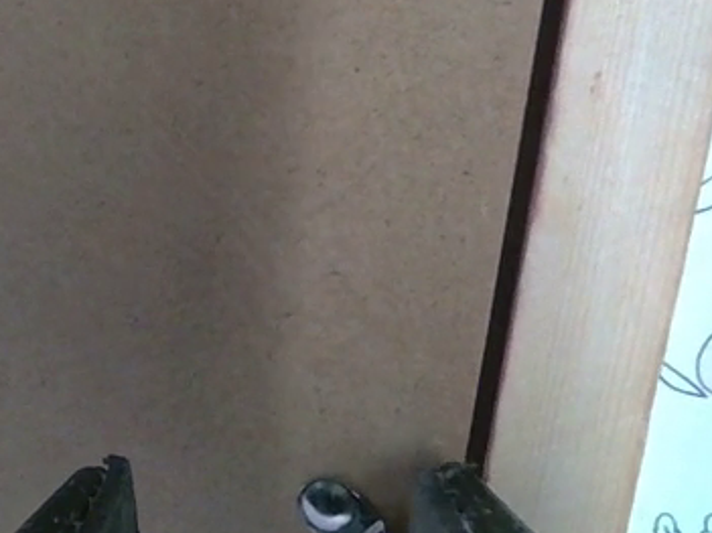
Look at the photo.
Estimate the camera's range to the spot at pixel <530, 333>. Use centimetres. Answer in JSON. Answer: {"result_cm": 10.4}
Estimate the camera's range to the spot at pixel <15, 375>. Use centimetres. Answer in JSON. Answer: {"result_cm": 11.4}
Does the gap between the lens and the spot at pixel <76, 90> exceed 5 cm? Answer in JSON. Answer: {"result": true}
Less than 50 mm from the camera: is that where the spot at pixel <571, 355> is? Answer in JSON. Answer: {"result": false}
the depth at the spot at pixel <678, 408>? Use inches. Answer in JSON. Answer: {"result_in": 4.5}
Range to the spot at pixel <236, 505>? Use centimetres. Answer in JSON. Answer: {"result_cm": 11.5}
